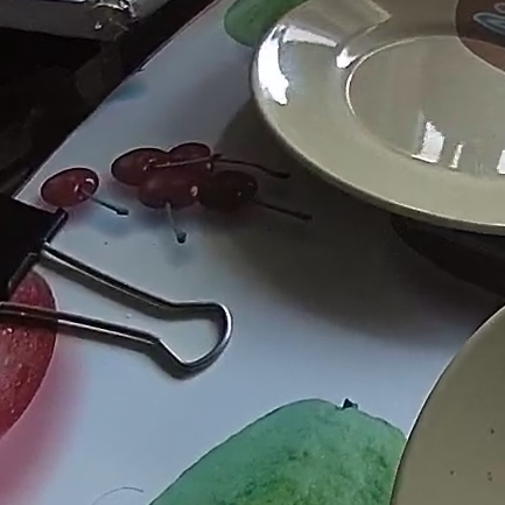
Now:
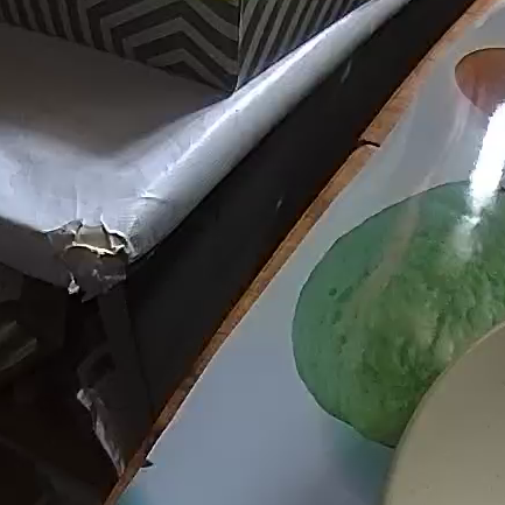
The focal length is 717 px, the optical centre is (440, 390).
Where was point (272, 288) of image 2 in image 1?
[215, 8]
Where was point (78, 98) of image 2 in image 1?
out of view
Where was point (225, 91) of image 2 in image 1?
out of view
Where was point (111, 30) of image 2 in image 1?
out of view
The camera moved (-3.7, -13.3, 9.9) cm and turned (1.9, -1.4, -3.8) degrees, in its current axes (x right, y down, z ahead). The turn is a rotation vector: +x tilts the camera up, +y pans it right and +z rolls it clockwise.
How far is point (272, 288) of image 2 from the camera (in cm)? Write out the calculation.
Same point in image 1: (215, 8)
Lens distortion: too large to triangulate
Depth ≈ 16.9 cm
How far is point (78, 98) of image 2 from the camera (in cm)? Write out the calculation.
Same point in image 1: out of view, so can't triangulate
Depth ≈ 20.1 cm
